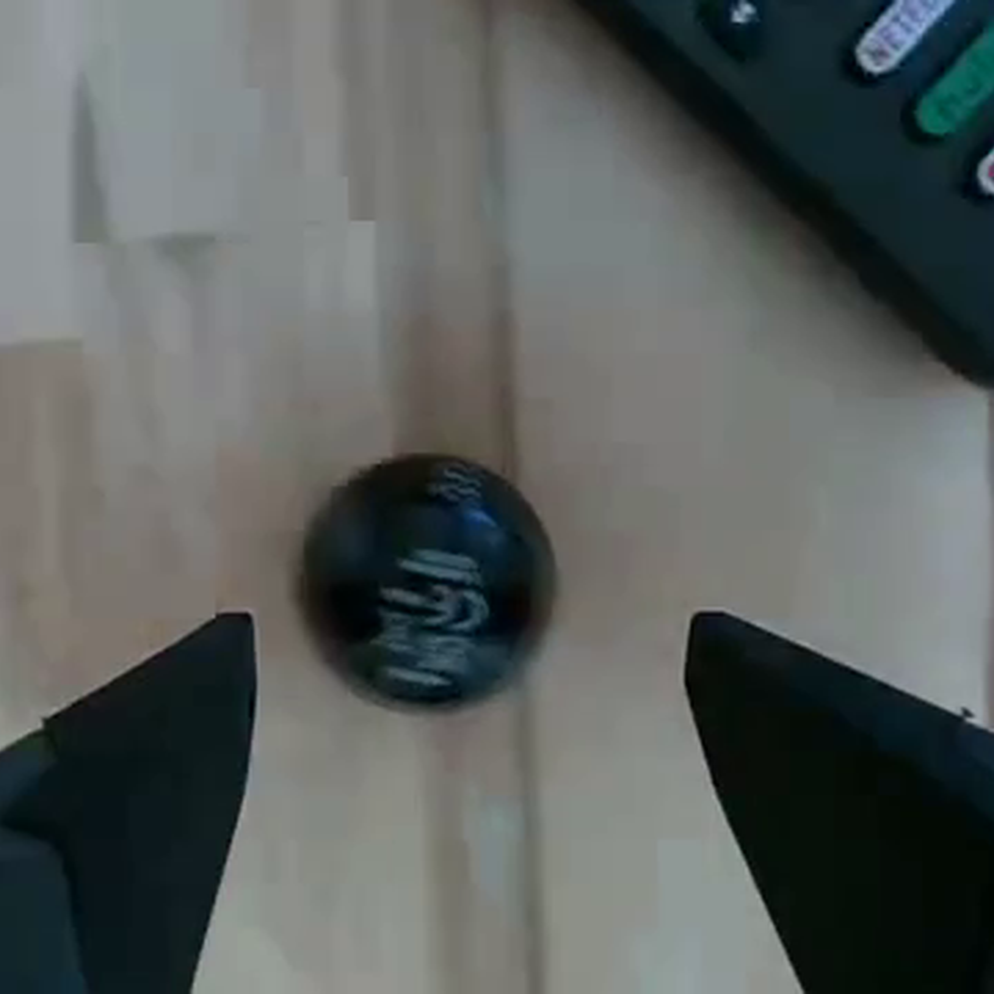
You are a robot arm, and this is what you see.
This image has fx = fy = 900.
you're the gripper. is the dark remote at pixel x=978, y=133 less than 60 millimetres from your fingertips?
No.
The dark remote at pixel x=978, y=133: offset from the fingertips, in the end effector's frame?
Right 61 millimetres; up 61 millimetres; forward 21 millimetres.
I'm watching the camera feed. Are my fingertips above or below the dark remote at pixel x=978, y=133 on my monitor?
Below.
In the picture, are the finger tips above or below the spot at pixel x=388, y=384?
Below.
